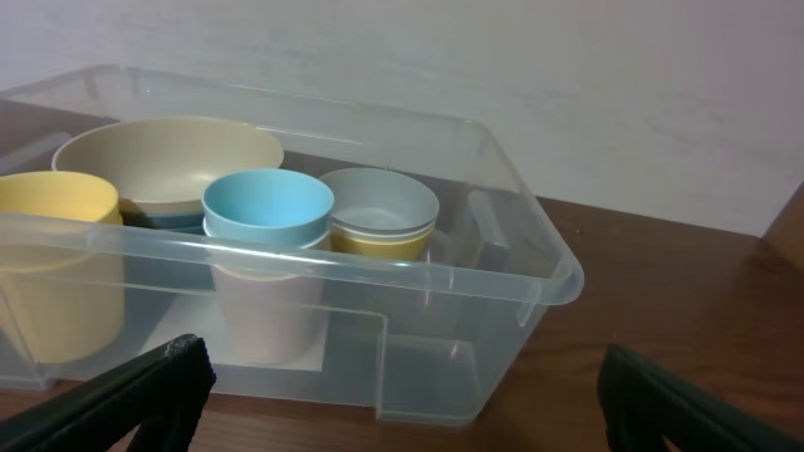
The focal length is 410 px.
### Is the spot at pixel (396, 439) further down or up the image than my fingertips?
Down.

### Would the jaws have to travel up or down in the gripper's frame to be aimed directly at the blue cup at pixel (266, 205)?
Down.

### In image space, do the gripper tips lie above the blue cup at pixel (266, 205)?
Nope.

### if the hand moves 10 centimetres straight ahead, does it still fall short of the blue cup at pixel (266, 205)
Yep.

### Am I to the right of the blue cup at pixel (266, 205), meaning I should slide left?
Yep.

